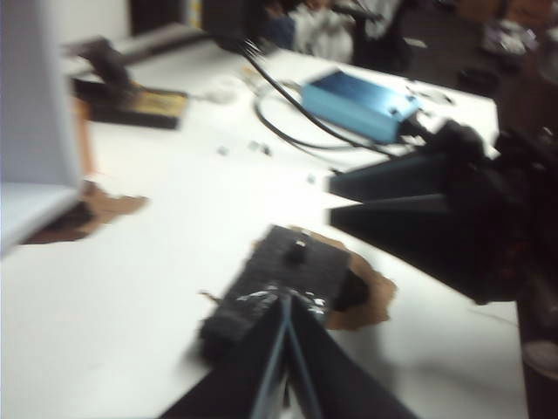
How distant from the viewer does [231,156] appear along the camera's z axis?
430 mm

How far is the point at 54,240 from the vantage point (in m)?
0.314

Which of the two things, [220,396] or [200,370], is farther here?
[200,370]

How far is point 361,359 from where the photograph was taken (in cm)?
26.2

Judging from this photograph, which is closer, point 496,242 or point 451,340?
point 496,242

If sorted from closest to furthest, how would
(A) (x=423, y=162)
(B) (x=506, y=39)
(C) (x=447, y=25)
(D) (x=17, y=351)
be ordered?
1. (A) (x=423, y=162)
2. (D) (x=17, y=351)
3. (B) (x=506, y=39)
4. (C) (x=447, y=25)

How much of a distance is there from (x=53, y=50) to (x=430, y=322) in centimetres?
32.4

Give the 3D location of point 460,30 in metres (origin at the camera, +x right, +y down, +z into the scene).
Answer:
(1.715, -1.770, 3.918)

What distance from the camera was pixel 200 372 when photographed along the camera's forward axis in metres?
0.242

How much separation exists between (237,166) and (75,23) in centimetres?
40.8

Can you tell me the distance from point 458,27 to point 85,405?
4643 millimetres

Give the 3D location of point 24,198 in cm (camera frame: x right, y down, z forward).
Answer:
(-21.0, -1.0, 31.8)

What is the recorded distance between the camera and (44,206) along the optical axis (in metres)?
0.316

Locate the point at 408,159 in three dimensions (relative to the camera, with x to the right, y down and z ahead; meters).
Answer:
(0.067, -0.028, 0.218)

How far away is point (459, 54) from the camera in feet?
10.986

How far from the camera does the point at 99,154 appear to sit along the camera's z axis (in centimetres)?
41.0

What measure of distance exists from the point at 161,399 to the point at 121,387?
0.025 metres

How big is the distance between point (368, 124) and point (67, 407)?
411mm

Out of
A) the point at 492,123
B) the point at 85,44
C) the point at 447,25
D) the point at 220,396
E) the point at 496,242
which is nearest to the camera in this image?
the point at 220,396

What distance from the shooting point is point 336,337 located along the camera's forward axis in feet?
0.888

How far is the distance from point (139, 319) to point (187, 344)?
3.8 cm

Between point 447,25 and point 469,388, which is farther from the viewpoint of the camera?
point 447,25

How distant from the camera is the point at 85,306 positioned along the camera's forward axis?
0.888ft
